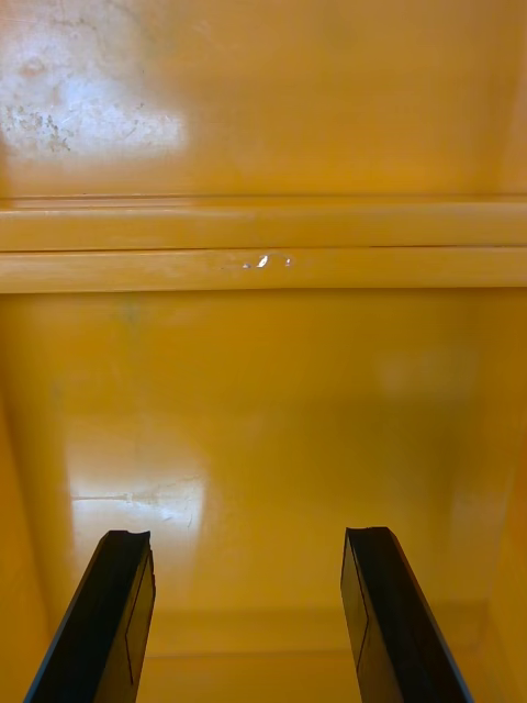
Input: I need to know if point (273, 177) is closer than 40 centimetres to the camera. True or false?
Output: true
Input: Find the distance between point (171, 304) and point (65, 421). I need it in centimetres. Round it. Write numbers in words.
Output: nine centimetres
Input: What is the Euclidean distance between point (273, 177) and point (471, 439)? I need it in centimetres. Round it. Write numbers in words.
Output: nineteen centimetres
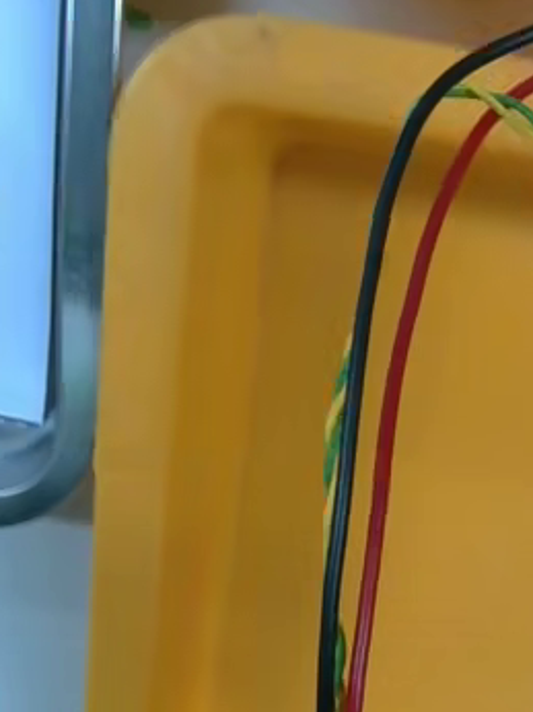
Input: I need to know if point (486, 468) is closer than 10 centimetres to the camera. True or false?
Output: false
Input: Find the distance between point (486, 468) and point (42, 663). I need it in centimetres. Round it. Write numbers in words.
Output: seventeen centimetres
Input: What is the Euclidean distance between point (342, 3) and point (237, 451)? I need it in centimetres. Round it. Write numbers in words.
Output: twelve centimetres
